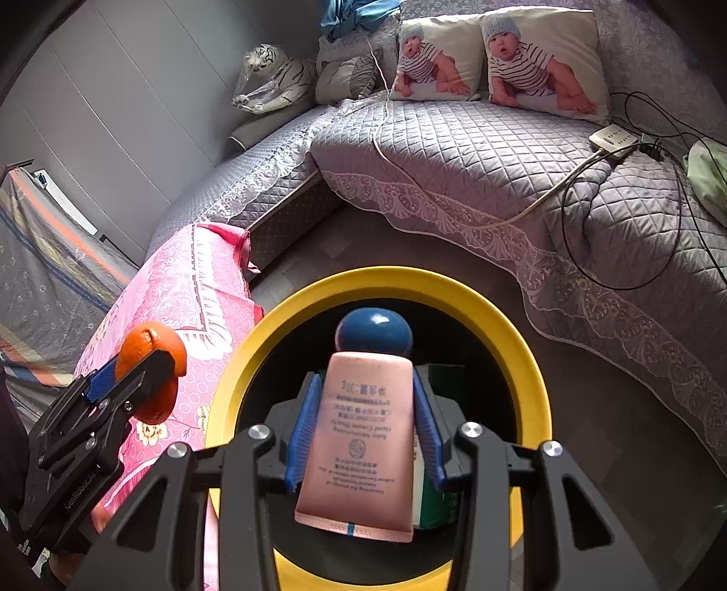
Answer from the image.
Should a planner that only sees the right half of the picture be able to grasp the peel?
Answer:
no
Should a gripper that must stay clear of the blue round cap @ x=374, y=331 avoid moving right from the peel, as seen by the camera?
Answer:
yes
